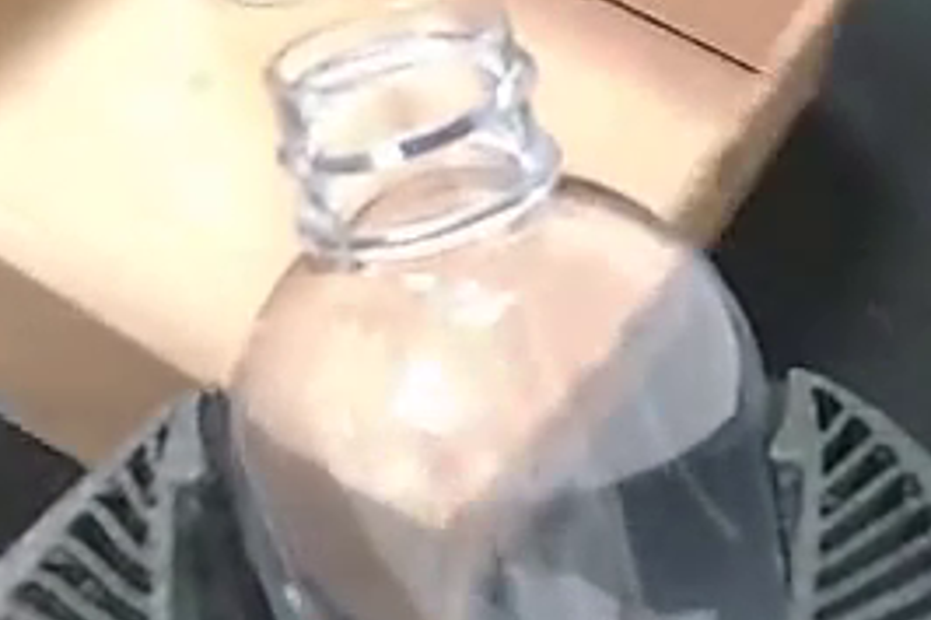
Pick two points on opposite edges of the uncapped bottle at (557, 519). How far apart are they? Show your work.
Real size ~ 3.9 cm
Edge pixels: (254, 545), (770, 502)
Size in the image = sqrt((770 - 254)**2 + (545 - 502)**2) = 518 px
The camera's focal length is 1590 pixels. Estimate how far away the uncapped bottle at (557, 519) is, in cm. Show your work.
Depth = focal length * real size / size in the image = 1590 * 3.9 / 518 = 12.0 cm
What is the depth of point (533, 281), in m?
0.115
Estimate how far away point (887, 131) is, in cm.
32.1
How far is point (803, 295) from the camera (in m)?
0.293
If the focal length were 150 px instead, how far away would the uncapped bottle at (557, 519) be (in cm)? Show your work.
Depth = focal length * real size / size in the image = 150 * 3.9 / 518 = 1.1 cm
